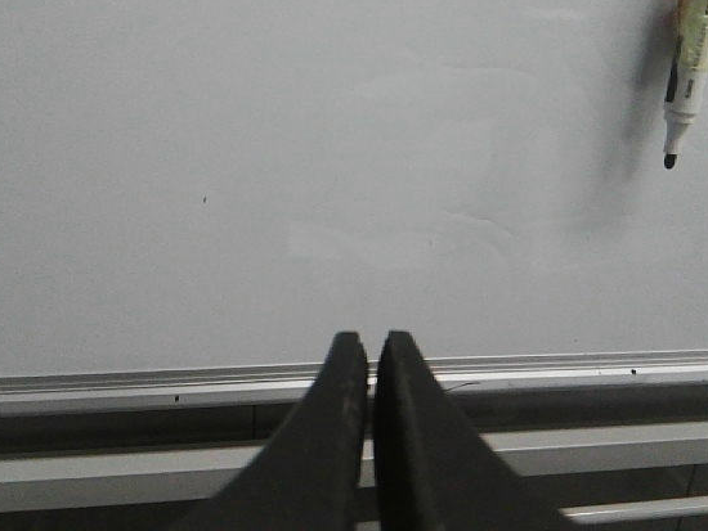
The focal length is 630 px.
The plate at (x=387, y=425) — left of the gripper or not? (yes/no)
plate not found

Figure out whether the marker at (x=698, y=32) lies left or right of the hand.
right

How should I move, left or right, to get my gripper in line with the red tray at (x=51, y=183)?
not in frame

